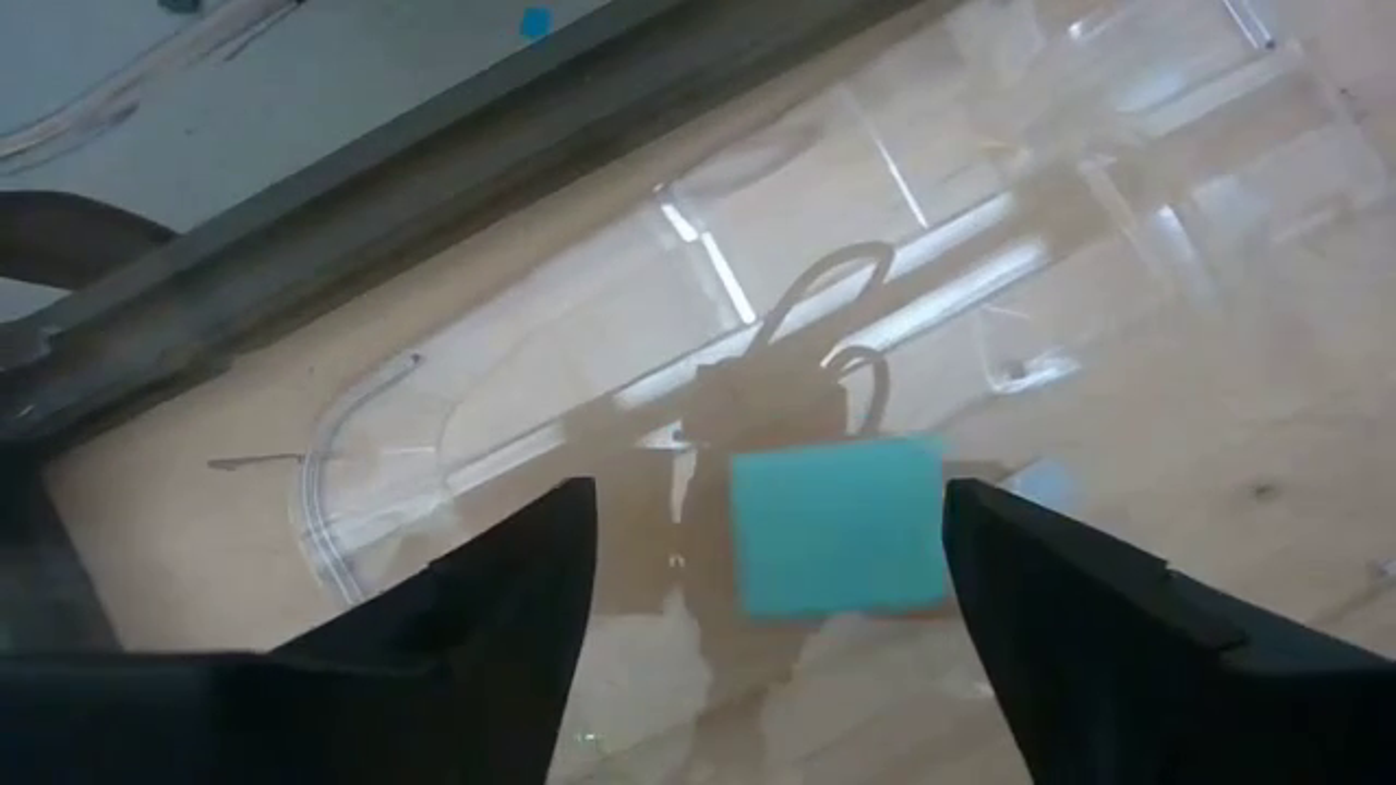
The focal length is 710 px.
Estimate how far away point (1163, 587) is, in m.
0.069
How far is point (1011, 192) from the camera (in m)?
0.147
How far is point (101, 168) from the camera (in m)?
0.152
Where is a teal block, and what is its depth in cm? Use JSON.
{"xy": [836, 502], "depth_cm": 12.6}
